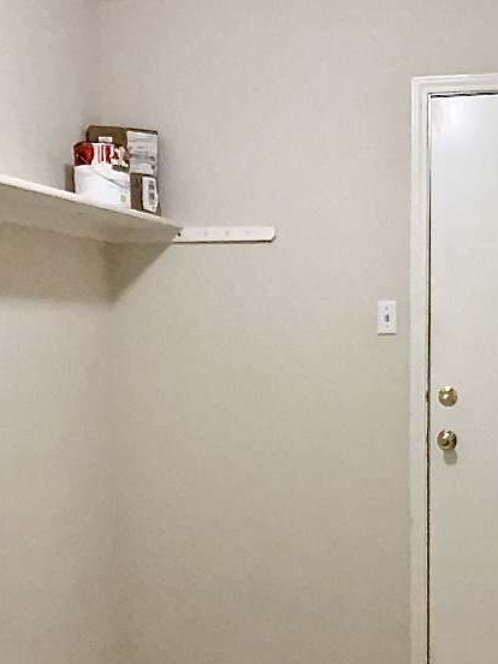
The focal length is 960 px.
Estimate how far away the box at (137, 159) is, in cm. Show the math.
Opposite edges: (131, 127), (131, 207)
Actual size ≈ 26.8 cm
Apparent size = 207 - 127 = 80 px
Distance = focal length × actual size / apparent size = 960 × 26.8 / 80 = 321.6 cm
